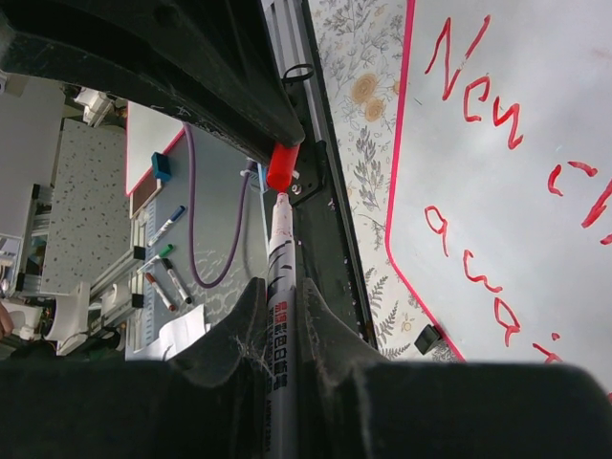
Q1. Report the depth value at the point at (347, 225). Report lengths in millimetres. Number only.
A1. 500

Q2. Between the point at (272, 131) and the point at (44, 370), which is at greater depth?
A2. point at (272, 131)

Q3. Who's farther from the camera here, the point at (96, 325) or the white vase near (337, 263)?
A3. Not in frame

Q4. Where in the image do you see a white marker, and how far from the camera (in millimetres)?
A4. (279, 240), 159 mm

